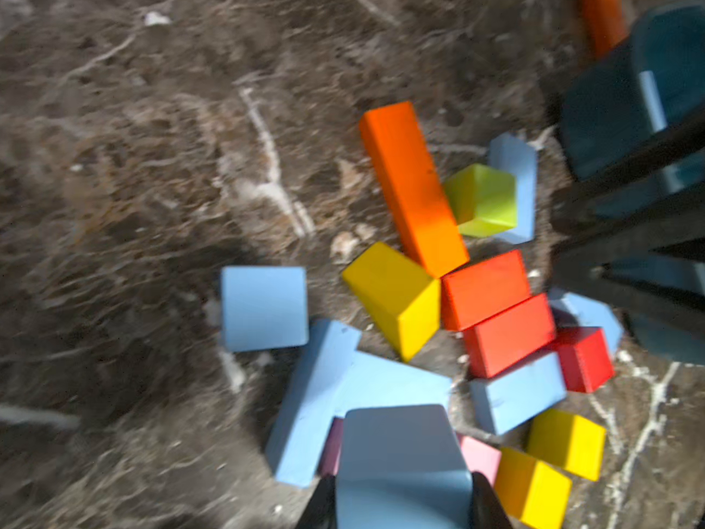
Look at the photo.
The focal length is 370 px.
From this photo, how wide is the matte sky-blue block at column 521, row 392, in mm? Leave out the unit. 31
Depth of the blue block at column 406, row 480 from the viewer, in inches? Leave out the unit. 3.0
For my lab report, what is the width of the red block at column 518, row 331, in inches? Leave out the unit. 1.1
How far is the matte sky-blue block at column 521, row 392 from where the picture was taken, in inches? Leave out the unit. 8.4
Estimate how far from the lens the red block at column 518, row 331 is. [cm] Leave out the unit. 21.7
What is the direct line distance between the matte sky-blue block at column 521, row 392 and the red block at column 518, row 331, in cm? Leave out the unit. 3.3
